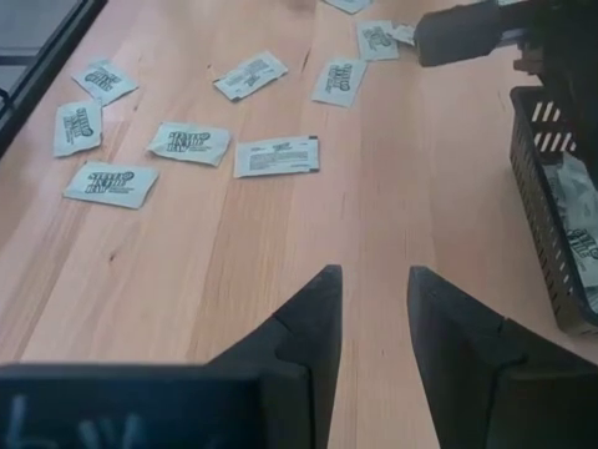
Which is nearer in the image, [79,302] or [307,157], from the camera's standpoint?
[79,302]

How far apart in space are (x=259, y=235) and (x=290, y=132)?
0.096m

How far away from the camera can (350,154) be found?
0.979 feet

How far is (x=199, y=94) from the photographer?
0.357 m

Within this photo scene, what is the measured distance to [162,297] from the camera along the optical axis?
0.251m

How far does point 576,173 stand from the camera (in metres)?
0.230

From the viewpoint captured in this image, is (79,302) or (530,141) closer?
(530,141)

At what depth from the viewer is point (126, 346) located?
0.237 m

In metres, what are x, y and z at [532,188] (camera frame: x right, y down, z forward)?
(0.140, -0.021, 0.227)

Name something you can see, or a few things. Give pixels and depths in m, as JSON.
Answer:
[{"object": "bin", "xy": [572, 296], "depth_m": 0.173}]

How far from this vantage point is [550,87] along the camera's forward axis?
0.199m

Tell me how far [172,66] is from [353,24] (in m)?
0.179

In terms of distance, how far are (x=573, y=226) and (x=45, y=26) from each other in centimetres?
51.9

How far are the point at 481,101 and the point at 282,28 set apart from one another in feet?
0.689

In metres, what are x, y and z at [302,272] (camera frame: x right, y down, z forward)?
(0.003, 0.030, 0.249)

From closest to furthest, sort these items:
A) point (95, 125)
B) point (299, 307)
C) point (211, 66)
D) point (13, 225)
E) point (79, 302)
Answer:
point (299, 307) → point (79, 302) → point (13, 225) → point (95, 125) → point (211, 66)

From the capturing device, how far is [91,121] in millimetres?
349

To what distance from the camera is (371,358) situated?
21.5cm
